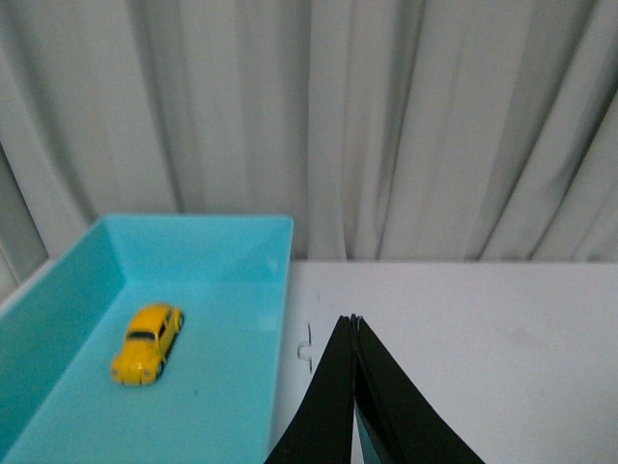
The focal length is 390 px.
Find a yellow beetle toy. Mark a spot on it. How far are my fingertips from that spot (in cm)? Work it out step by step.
Where the fingertips would meet: pixel (342, 318), depth ≈ 10.2 cm
Yellow beetle toy: pixel (146, 342), depth ≈ 39.3 cm
Ahead = object depth − fingertip depth = 39.3 − 10.2 = 29.1 cm
Right of the fingertips ≈ -17.5 cm
Down from the fingertips ≈ 8.6 cm
Distance = √(ahead² + right² + down²) = √(29.1² + (-17.5)² + 8.6²) = 35.0 cm
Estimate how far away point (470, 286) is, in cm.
53.3
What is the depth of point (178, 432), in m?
0.35
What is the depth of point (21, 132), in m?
0.46
